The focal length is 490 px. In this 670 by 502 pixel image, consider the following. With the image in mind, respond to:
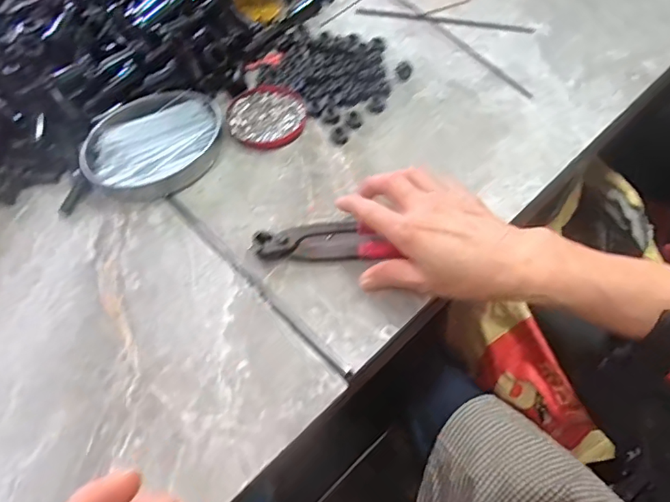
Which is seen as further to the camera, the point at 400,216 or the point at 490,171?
the point at 490,171

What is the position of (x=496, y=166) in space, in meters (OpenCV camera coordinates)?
(0.157, -0.082, 0.480)

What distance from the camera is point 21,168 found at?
479 mm

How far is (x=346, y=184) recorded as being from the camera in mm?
473

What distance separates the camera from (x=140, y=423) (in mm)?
360

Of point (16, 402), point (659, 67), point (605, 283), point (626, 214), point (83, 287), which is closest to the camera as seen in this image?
point (605, 283)

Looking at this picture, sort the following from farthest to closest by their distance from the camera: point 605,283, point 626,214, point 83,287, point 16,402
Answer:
1. point 626,214
2. point 83,287
3. point 16,402
4. point 605,283

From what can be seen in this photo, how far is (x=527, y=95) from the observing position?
53.2cm

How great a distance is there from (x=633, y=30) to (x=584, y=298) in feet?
1.45

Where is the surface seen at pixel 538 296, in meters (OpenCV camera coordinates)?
(0.138, 0.031, 0.335)

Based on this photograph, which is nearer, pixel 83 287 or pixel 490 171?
pixel 83 287

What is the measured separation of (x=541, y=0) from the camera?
63.7cm

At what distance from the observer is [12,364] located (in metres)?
0.39

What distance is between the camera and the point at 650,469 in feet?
3.43

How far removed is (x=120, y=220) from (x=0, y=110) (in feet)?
0.54

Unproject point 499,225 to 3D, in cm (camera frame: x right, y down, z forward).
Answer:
(12.1, -1.9, 36.2)

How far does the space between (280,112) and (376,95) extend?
0.340 ft

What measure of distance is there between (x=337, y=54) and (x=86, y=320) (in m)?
0.38

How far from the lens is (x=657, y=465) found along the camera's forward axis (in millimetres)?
1035

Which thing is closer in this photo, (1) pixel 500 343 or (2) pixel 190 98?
(2) pixel 190 98

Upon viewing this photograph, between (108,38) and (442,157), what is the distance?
36.8 cm

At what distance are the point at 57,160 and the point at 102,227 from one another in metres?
0.10

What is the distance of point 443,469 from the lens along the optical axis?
59.9cm
